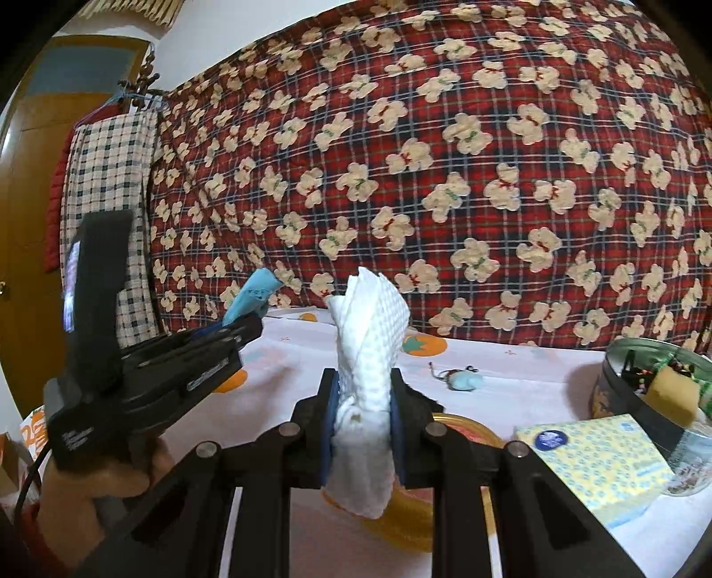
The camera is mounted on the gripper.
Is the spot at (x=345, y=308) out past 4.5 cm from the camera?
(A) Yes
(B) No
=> A
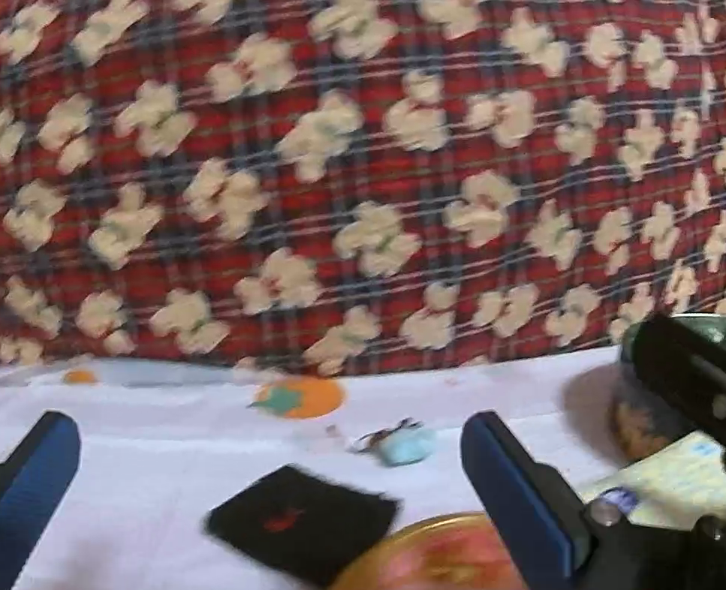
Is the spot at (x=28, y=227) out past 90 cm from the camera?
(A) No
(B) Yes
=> A
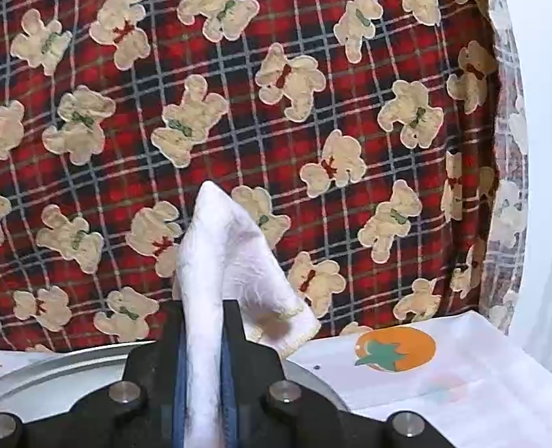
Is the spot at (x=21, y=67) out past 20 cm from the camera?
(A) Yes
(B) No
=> A
